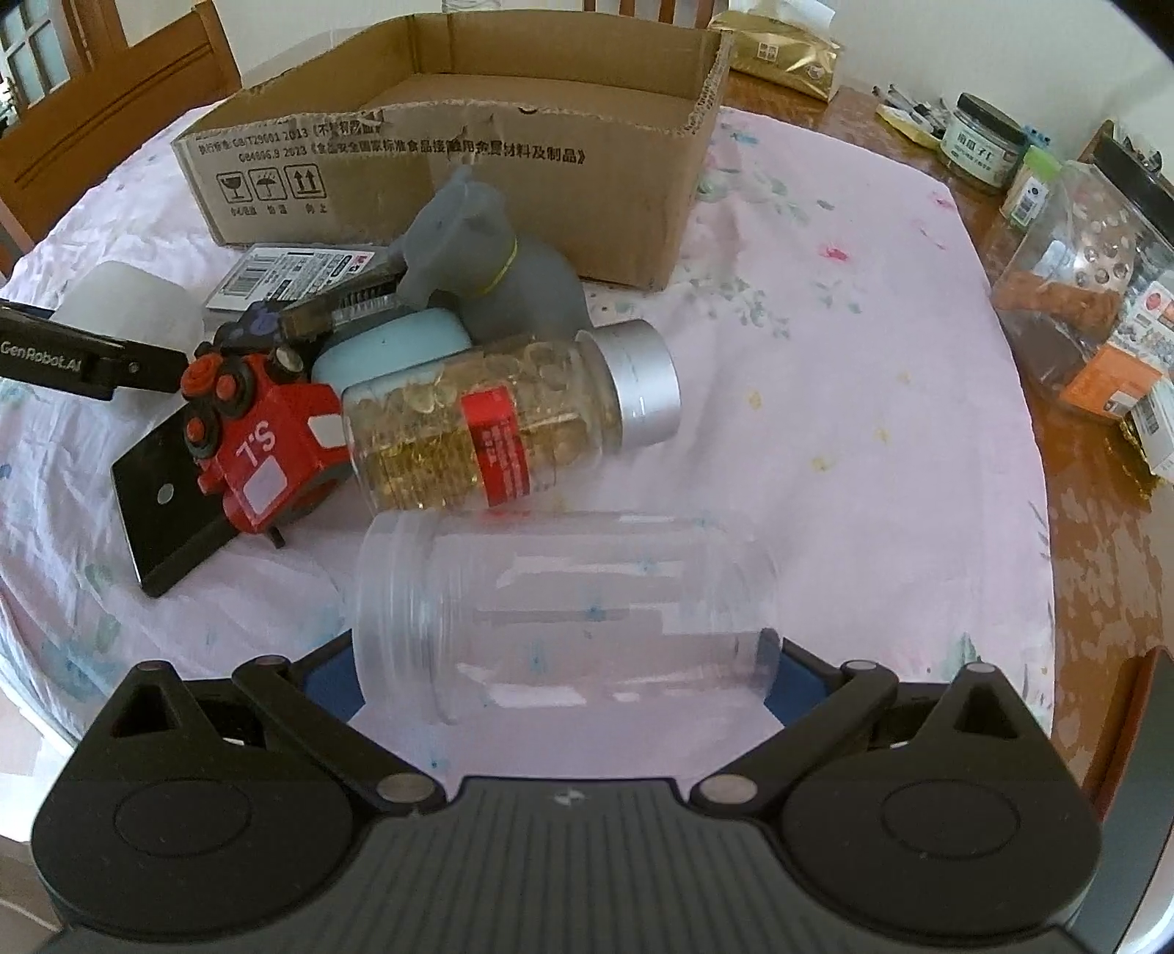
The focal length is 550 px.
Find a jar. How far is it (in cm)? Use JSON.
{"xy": [486, 425], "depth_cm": 13.6}
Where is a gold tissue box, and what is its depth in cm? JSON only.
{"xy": [772, 61], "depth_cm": 36.1}
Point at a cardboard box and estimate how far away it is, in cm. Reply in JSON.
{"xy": [588, 117], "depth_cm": 14.7}
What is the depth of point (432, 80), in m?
0.322
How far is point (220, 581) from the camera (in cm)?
15.5
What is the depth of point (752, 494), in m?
0.173
